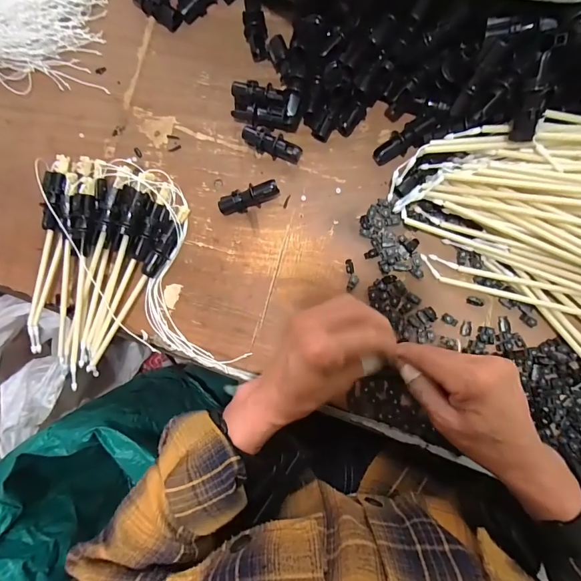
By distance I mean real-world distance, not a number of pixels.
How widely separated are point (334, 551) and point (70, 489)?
29.69 inches

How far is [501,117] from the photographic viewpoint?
1.124 feet

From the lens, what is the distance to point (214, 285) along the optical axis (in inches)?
16.39

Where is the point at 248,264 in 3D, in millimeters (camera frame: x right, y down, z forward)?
(-46, -29, 414)

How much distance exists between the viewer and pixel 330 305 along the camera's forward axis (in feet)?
0.995

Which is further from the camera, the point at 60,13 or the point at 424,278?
the point at 60,13

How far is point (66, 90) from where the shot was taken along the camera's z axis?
45.3cm

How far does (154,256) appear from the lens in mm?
413

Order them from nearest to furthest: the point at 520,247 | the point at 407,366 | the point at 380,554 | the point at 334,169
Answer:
1. the point at 380,554
2. the point at 407,366
3. the point at 520,247
4. the point at 334,169

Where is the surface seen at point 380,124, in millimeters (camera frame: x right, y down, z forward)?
(98, -180, 405)

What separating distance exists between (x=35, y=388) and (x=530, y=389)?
0.632m

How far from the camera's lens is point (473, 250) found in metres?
0.371

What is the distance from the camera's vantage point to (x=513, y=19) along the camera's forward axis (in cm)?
31.3

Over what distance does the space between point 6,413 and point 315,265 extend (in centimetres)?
57.7

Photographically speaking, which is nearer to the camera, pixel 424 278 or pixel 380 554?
pixel 380 554

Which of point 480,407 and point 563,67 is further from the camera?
point 563,67

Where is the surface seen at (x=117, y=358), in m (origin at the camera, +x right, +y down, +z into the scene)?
(-0.396, 0.156, 0.852)

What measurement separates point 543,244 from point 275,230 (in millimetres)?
261

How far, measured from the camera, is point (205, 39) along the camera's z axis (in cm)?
43.6

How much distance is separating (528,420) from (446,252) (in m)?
0.176

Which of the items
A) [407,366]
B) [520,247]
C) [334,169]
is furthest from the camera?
[334,169]

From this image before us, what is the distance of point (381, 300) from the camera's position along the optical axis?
0.388 meters

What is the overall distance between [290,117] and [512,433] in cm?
33.9
